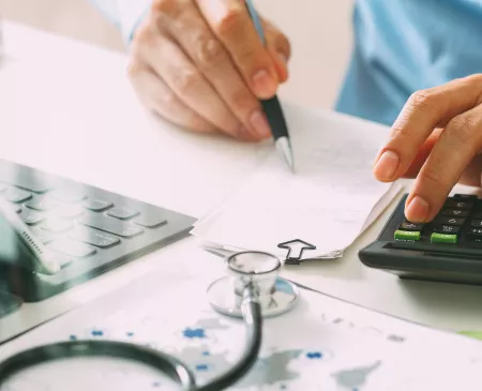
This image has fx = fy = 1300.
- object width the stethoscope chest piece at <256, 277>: 4.5cm
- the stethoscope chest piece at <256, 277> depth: 66.3cm
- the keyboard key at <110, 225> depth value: 74.6cm
